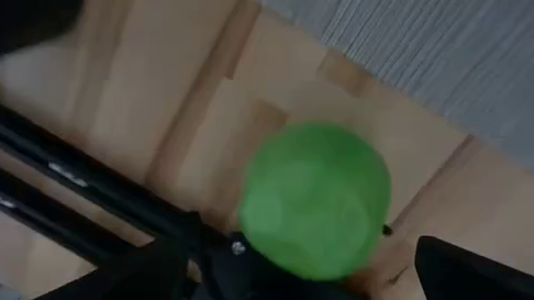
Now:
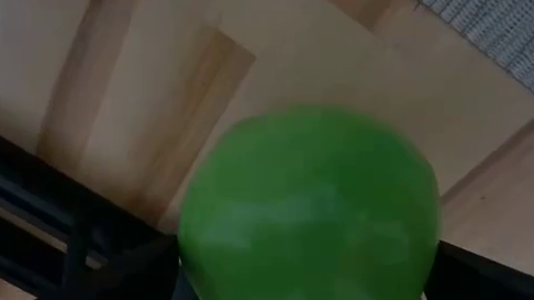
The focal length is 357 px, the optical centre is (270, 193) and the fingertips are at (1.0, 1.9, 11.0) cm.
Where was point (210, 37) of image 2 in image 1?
[260, 106]
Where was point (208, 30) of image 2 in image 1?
[259, 102]
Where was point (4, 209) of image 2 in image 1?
[120, 218]
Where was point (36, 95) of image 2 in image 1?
[146, 146]
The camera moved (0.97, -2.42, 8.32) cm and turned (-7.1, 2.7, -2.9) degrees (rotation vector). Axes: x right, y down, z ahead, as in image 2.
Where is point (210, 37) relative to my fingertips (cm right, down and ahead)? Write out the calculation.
In image 1: (260, 106)
Lens distortion: small
Corrected for the turn = (260, 106) rotated by (7.1, -2.7, 2.9) degrees = (248, 56)
Parallax in x = 248 - 210 = 38 px
Pixels from centre = 248 - 270 = -22 px
Depth = (focal length * move right - pixels from centre * move ahead) / parallax = (357 * 0.97 - (-22) * 8.32) / 38 = (346.29 - (-183.04)) / 38 = 529.33 / 38 = 13.9 cm
Right of the camera = (x - centre x) * depth / focal length = (210 - 270) * 13.9 / 357 = -2.3 cm
Down from the camera = (y - centre y) * depth / focal length = (37 - 193) * 13.9 / 357 = -6.1 cm
Offset = (right, down, depth) - fingertips = (-2.3, -6.1, 13.9) - (1.0, 1.9, 11.0) = (-3.3, -8.0, 2.9) cm
Would closing now pinch that exact spot? no
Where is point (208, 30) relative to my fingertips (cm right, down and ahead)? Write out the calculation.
In image 1: (259, 102)
Lens distortion: small
Corrected for the turn = (259, 102) rotated by (7.1, -2.7, 2.9) degrees = (247, 52)
Parallax in x = 247 - 208 = 39 px
Pixels from centre = 247 - 270 = -23 px
Depth = (focal length * move right - pixels from centre * move ahead) / parallax = (357 * 0.97 - (-23) * 8.32) / 39 = (346.29 - (-191.36)) / 39 = 537.65 / 39 = 13.8 cm
Right of the camera = (x - centre x) * depth / focal length = (208 - 270) * 13.8 / 357 = -2.4 cm
Down from the camera = (y - centre y) * depth / focal length = (30 - 193) * 13.8 / 357 = -6.3 cm
Offset = (right, down, depth) - fingertips = (-2.4, -6.3, 13.8) - (1.0, 1.9, 11.0) = (-3.4, -8.2, 2.8) cm
Would closing now pinch that exact spot? no
